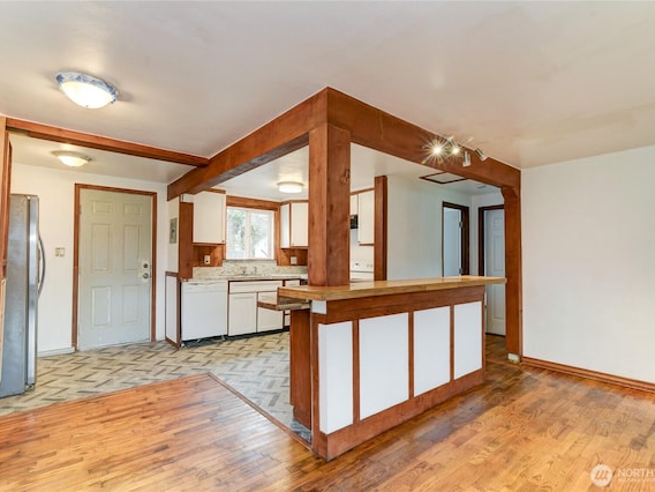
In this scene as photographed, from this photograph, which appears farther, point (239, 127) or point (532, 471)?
point (239, 127)

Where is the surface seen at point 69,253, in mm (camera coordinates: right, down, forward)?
(-3263, 95, 4292)

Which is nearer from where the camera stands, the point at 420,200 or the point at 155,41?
the point at 155,41

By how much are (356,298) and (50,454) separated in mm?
2062

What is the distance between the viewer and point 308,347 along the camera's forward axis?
232cm

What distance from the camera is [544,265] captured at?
12.5 feet

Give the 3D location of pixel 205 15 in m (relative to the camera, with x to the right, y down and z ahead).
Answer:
(-0.54, -1.02, 1.50)

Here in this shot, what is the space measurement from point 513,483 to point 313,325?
1341mm

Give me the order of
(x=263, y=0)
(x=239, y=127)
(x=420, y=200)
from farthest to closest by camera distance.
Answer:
(x=420, y=200) > (x=239, y=127) > (x=263, y=0)

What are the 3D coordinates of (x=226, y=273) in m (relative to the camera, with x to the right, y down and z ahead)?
(-1.66, 0.45, 5.57)

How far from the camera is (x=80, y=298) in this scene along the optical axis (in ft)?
14.2

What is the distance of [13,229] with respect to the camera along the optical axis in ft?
9.86

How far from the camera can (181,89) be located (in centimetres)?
219

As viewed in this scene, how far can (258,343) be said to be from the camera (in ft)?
15.5

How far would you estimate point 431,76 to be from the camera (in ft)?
6.57

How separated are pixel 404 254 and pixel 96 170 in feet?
13.6

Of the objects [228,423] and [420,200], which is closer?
[228,423]

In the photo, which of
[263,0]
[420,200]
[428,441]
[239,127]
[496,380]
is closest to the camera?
[263,0]

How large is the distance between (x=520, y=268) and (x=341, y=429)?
3003mm

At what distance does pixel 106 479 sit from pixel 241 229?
4362 mm

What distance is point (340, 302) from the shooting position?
2.06m

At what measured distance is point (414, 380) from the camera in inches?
100

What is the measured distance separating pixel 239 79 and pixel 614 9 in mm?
1860
